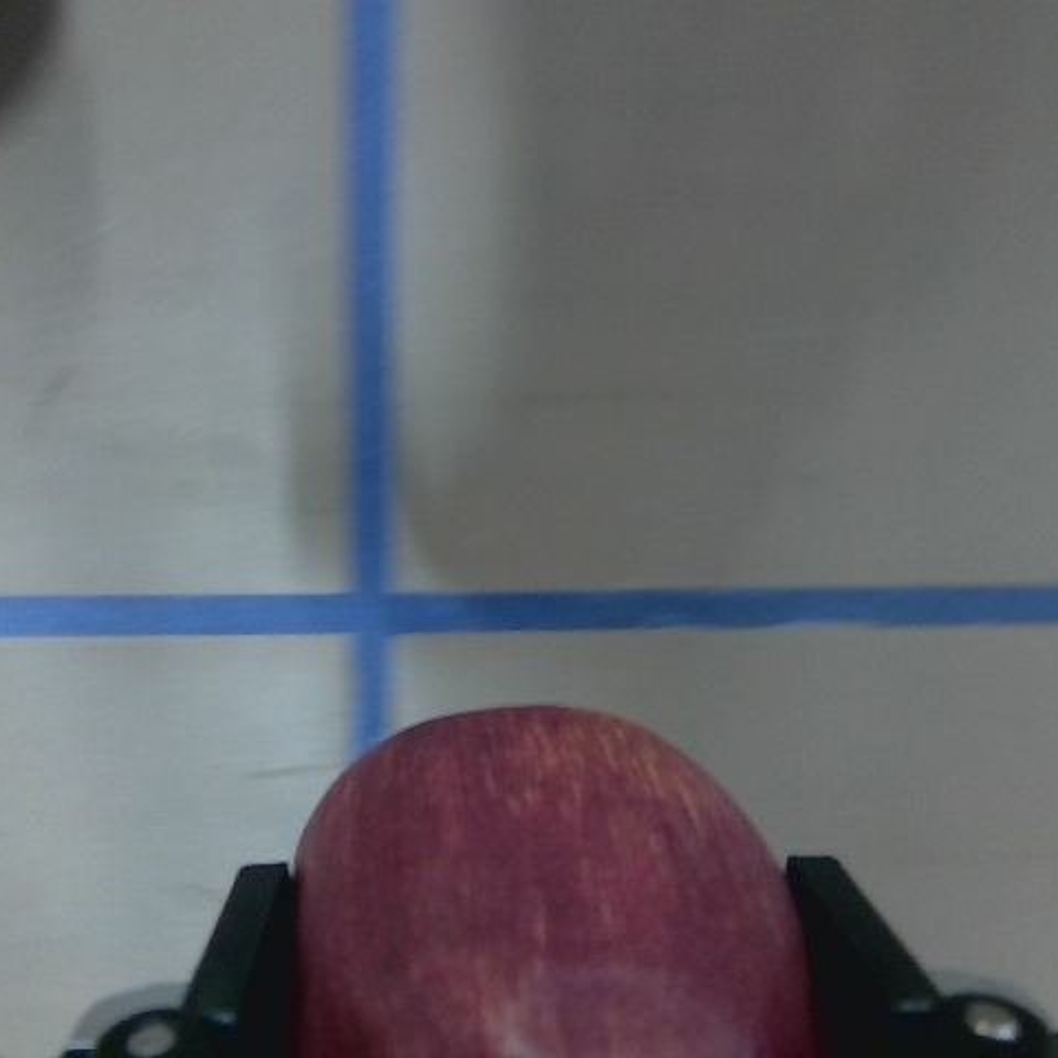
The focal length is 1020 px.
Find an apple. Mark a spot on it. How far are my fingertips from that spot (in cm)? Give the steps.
Where the fingertips would meet: at (534, 899), depth ≈ 16.0 cm
Apple: at (530, 882), depth ≈ 13.7 cm
Forward = object depth - fingertip depth = 13.7 - 16.0 = -2.3 cm
Right of the fingertips ≈ -0.2 cm
Down from the fingertips ≈ -1.1 cm
Distance = √(forward² + right² + down²) = √((-2.3)² + (-0.2)² + (-1.1)²) = 2.6 cm
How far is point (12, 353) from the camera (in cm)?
21.4
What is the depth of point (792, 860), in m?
0.152
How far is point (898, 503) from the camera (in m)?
0.232
